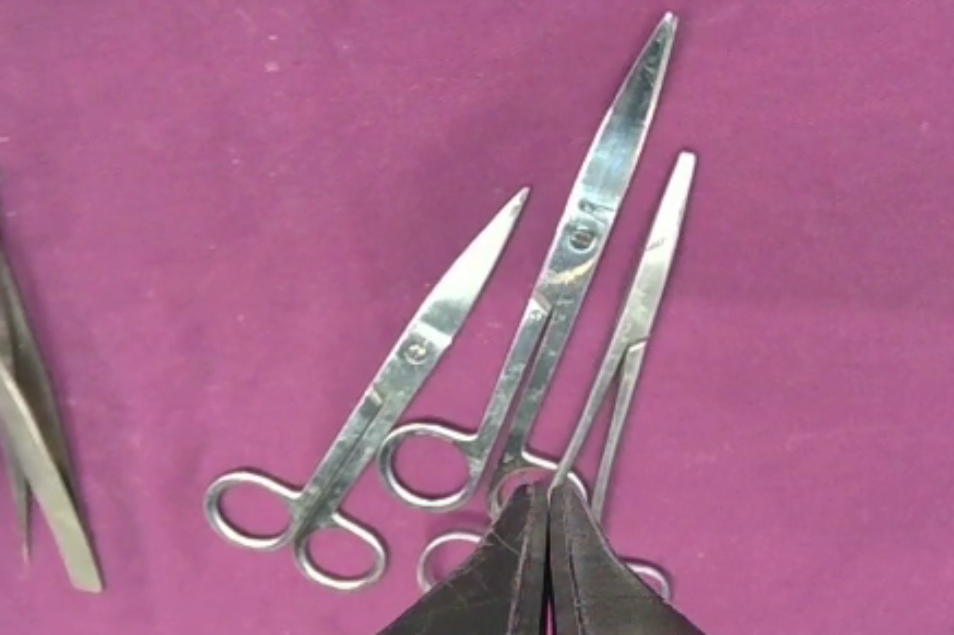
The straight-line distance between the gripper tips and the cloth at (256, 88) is 10.1 cm.
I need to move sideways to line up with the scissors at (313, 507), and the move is 6.5 cm left.
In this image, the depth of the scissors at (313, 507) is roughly 23.5 cm.
